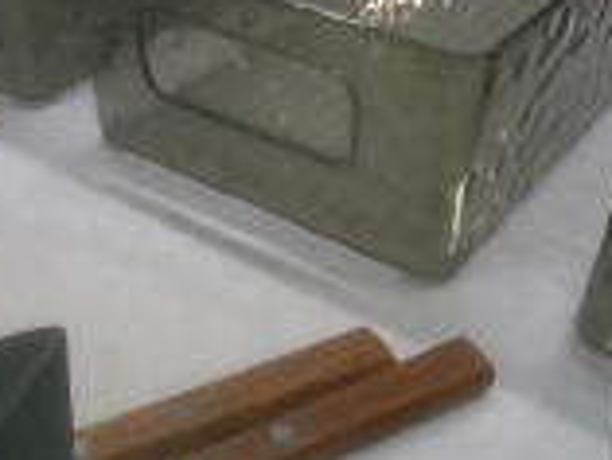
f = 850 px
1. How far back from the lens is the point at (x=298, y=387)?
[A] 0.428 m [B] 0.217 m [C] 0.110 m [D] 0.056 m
B
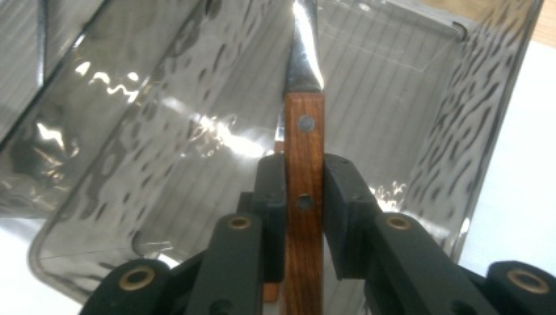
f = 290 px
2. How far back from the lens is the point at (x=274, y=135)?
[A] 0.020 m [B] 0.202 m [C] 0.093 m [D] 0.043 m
B
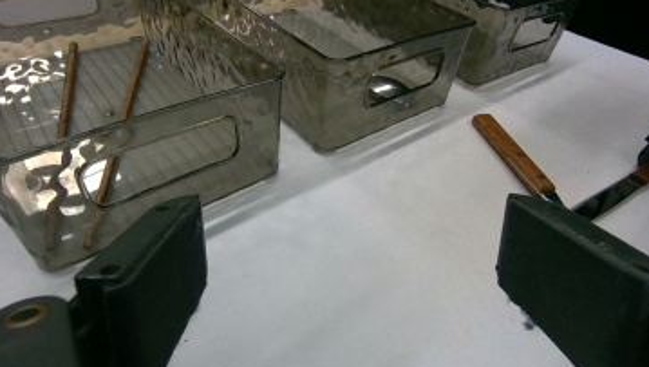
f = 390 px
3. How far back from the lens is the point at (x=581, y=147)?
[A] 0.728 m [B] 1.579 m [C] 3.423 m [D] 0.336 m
D
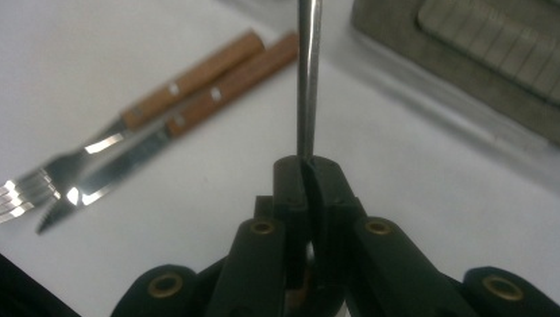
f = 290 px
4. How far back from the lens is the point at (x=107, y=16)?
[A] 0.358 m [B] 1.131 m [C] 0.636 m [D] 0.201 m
D
